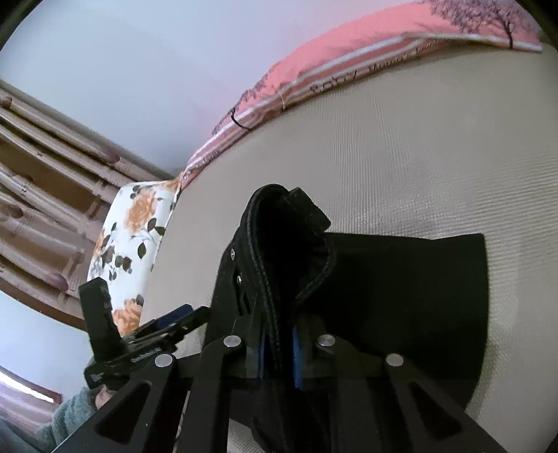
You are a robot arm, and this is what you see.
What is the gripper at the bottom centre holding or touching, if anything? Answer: The gripper is touching black cloth.
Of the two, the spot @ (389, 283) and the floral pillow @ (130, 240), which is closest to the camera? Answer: the spot @ (389, 283)
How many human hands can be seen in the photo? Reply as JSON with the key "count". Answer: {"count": 1}
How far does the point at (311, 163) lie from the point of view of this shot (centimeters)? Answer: roughly 29.7 centimeters
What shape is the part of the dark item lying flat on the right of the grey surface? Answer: It is roughly rectangular.
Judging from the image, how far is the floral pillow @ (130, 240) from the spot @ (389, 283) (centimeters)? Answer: roughly 80.4 centimeters
